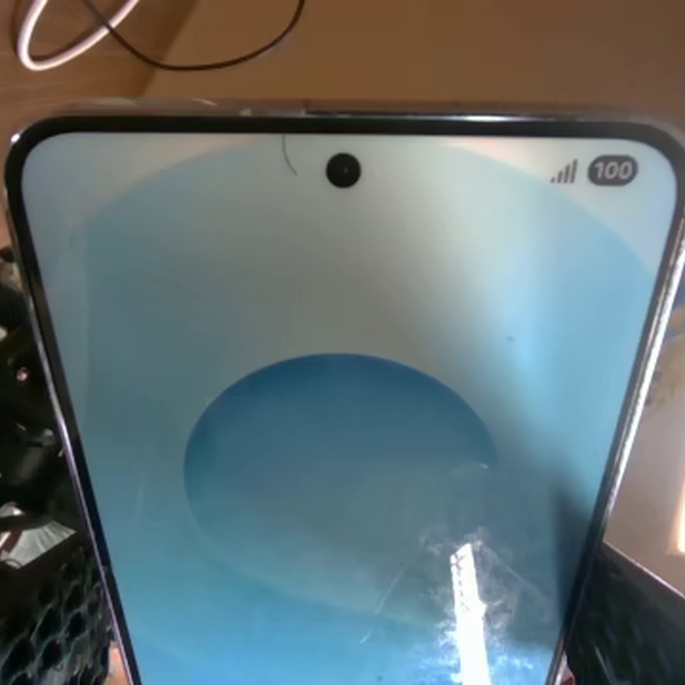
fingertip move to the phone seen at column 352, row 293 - 0.2 centimetres to the right; 4.6 centimetres up; 0.5 centimetres back
